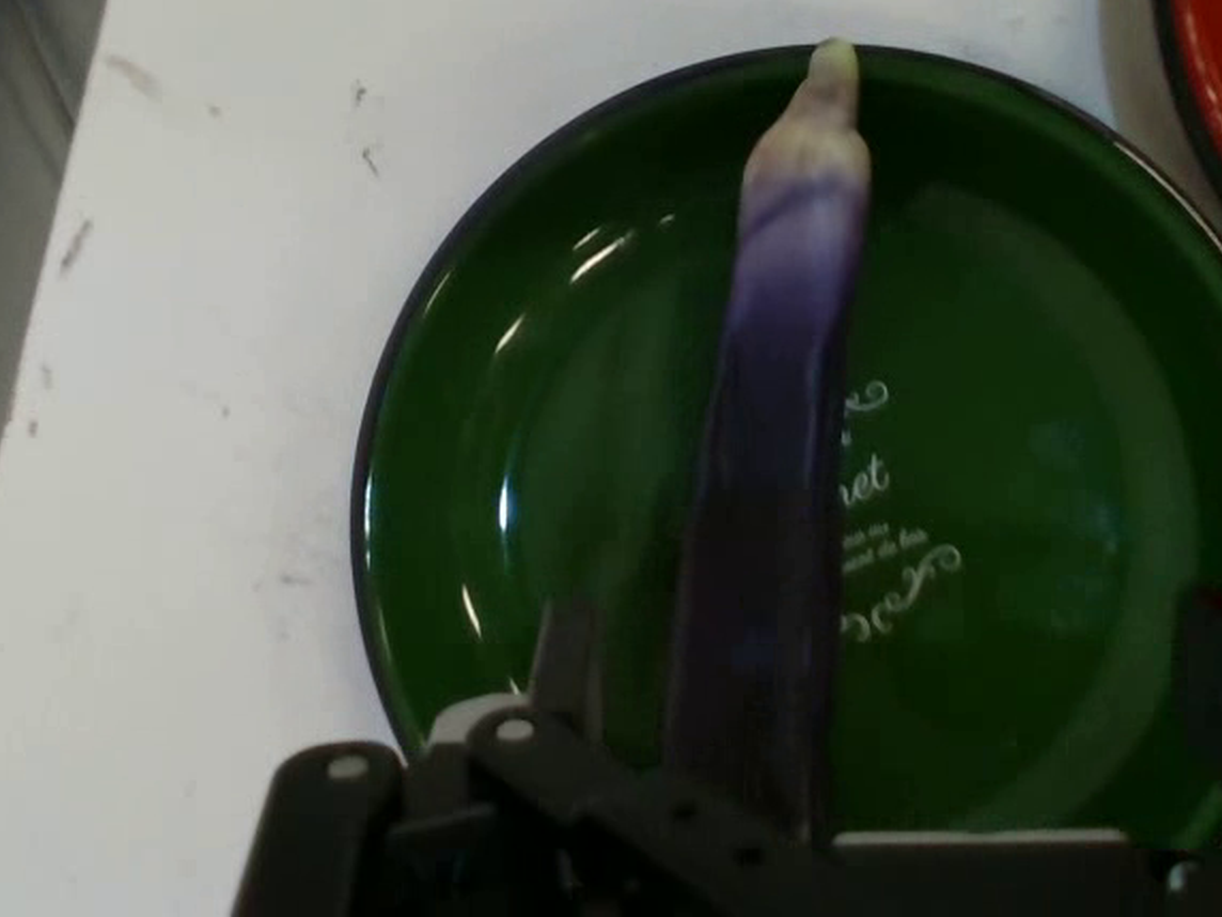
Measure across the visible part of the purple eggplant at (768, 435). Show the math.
Real size: about 3.1 cm
Endpoints: (705, 431), (839, 441)
Apparent size = sqrt((839 - 705)^2 + (441 - 431)^2) = 134 px
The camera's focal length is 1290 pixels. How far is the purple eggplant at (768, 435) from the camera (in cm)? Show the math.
Depth = focal length * real size / apparent size = 1290 * 3.1 / 134 = 29.8 cm
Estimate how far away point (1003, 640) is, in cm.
31.3
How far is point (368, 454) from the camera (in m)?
0.33
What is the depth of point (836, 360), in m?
0.30
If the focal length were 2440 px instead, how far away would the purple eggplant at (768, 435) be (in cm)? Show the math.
Depth = focal length * real size / apparent size = 2440 * 3.1 / 134 = 56.4 cm
